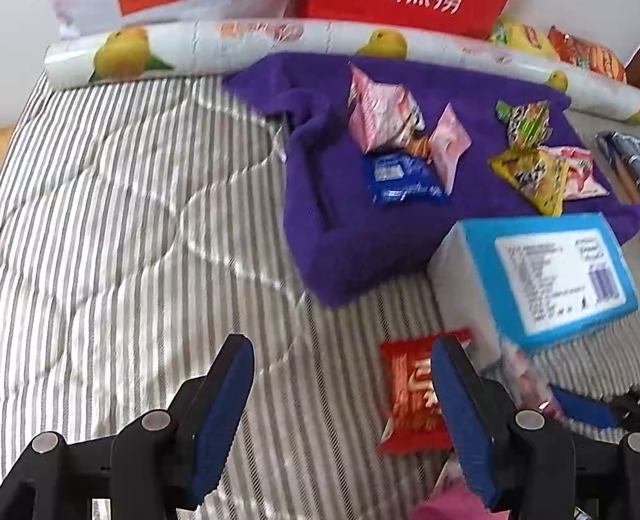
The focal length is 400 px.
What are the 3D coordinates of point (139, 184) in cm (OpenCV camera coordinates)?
(-13.9, -5.6, 27.7)

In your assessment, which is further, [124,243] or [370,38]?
[370,38]

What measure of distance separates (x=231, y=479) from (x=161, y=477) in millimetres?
152

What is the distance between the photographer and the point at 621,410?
0.181 metres

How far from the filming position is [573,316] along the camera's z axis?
0.215 m

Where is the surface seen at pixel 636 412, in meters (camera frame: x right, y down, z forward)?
(0.191, 0.097, 0.171)

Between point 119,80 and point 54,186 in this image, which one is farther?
point 119,80

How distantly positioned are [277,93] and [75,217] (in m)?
0.186

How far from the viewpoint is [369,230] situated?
24.4 cm

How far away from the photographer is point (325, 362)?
23.8cm

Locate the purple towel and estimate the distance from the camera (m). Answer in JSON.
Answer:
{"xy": [322, 207], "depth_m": 0.262}

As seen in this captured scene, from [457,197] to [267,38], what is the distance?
22.1 cm

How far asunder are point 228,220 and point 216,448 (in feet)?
0.687

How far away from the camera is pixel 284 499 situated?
0.192m

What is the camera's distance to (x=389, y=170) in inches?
11.85

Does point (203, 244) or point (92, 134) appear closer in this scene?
point (203, 244)

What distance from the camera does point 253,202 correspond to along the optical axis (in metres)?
0.286

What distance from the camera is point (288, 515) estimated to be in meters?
0.187

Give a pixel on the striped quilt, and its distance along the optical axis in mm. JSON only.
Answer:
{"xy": [104, 246], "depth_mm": 247}
